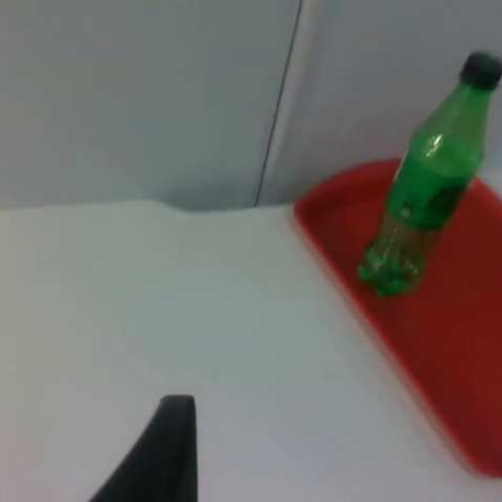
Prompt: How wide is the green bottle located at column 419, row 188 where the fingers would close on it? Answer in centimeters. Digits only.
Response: 5.8

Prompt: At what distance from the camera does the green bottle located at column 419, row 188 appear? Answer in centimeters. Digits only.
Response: 56.3

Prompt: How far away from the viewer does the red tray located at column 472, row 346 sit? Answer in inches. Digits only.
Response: 24.9

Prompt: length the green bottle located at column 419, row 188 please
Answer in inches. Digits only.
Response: 10.0

